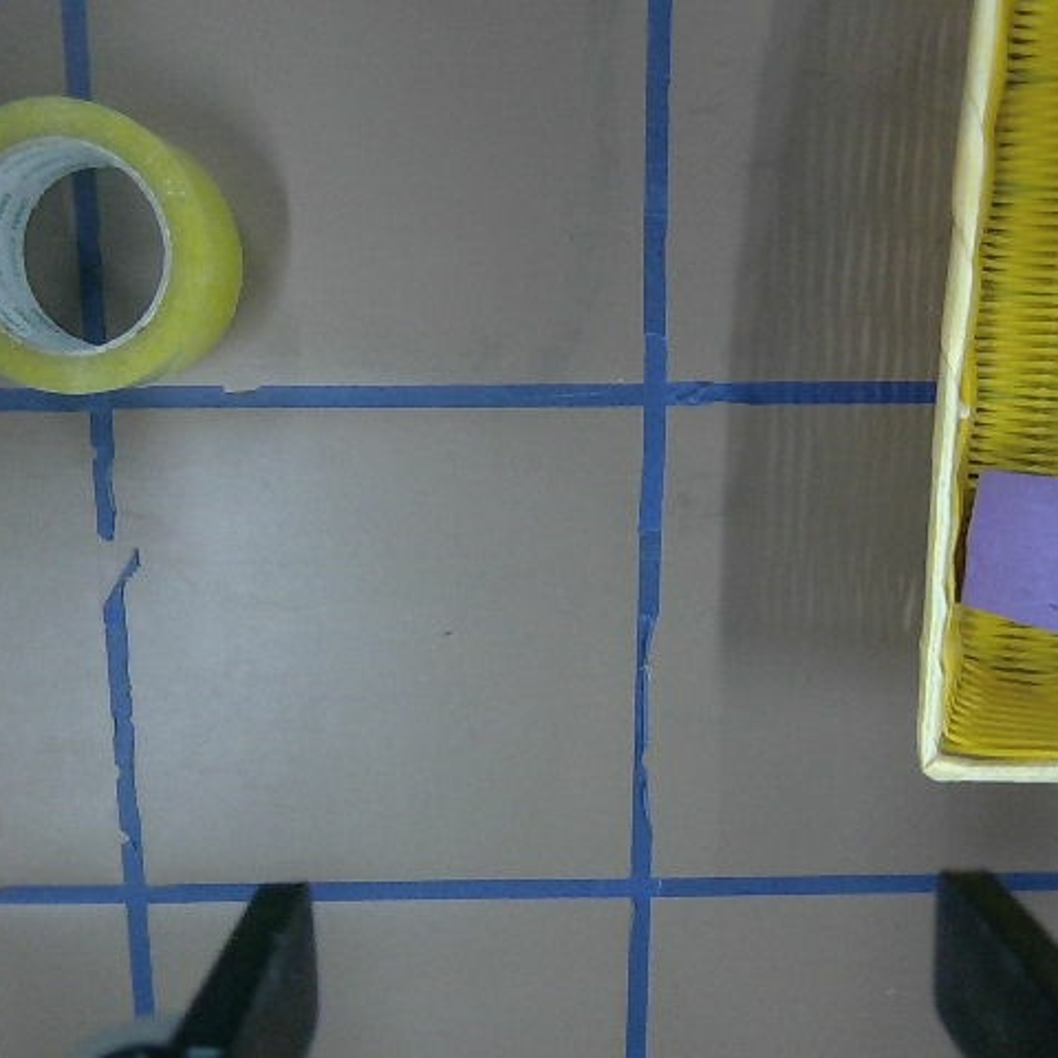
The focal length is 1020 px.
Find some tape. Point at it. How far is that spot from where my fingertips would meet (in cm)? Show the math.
Where the fingertips would meet: at (618, 900), depth: about 16.0 cm
Tape: at (25, 144), depth: about 38.4 cm
Forward = object depth - fingertip depth = 38.4 - 16.0 = 22.4 cm
Right of the fingertips: about -20.6 cm
Down from the fingertips: about -20.4 cm
Total distance = sqrt(forward^2 + right^2 + down^2) = sqrt(22.4^2 + (-20.6)^2 + (-20.4)^2) = 36.6 cm
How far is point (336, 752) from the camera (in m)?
0.48
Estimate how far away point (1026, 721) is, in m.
0.43
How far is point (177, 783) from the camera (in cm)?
47.8
